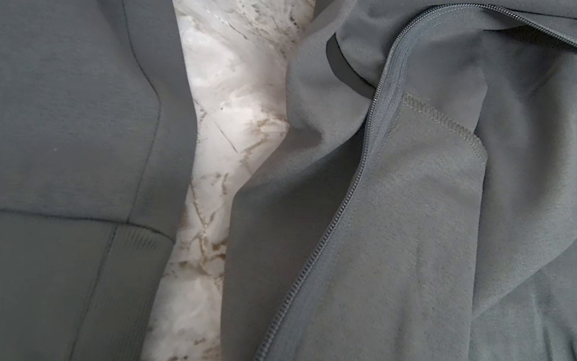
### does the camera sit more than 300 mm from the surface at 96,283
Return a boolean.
false

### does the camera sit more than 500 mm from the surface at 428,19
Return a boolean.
false

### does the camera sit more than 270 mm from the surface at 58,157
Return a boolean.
false

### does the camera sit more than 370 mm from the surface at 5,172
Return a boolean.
false

